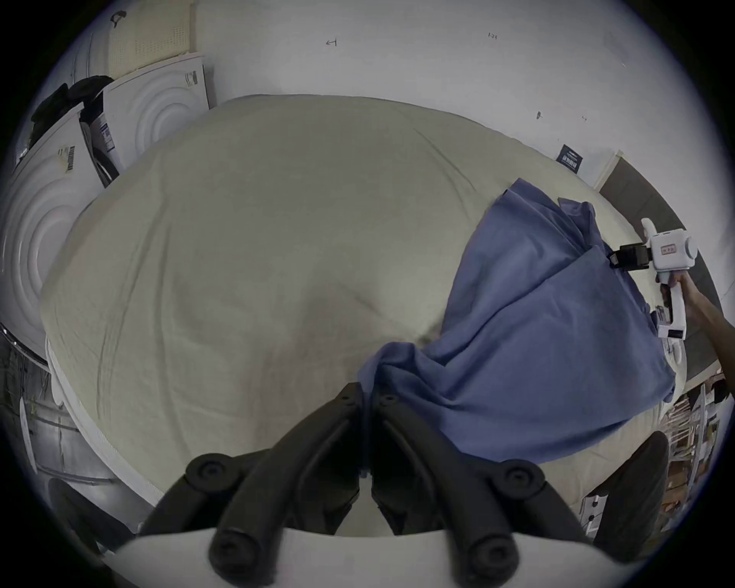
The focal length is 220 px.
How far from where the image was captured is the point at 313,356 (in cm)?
12.5

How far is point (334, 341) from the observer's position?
13.1cm

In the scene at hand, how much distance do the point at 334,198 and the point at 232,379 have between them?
179 mm

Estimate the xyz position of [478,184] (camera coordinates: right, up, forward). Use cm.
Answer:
(15.6, 15.5, 25.5)

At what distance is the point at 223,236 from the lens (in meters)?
0.165

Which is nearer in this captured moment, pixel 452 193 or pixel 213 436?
pixel 213 436

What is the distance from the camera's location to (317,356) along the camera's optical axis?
0.412ft

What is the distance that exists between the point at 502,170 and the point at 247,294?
1.482 feet

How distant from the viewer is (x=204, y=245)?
0.158 meters

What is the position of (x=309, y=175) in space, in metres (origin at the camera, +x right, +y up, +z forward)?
(-0.067, 0.136, 0.219)

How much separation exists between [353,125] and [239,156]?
22.2 cm

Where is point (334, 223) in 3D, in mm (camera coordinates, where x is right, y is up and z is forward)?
(-29, 62, 181)

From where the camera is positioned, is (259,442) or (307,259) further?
(307,259)

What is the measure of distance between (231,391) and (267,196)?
185mm

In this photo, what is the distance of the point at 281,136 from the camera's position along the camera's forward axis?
11.28 inches

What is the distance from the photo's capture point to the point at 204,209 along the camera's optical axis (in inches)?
7.21

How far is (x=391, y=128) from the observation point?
0.349 metres

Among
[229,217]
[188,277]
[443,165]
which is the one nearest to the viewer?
[188,277]

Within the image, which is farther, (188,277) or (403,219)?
(403,219)

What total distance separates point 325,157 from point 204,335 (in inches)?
9.81

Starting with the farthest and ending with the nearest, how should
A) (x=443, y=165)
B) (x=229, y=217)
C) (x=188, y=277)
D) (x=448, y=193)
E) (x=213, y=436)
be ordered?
(x=443, y=165) → (x=448, y=193) → (x=229, y=217) → (x=188, y=277) → (x=213, y=436)

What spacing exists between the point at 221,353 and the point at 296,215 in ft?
0.432

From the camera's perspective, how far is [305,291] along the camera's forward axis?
0.146 meters
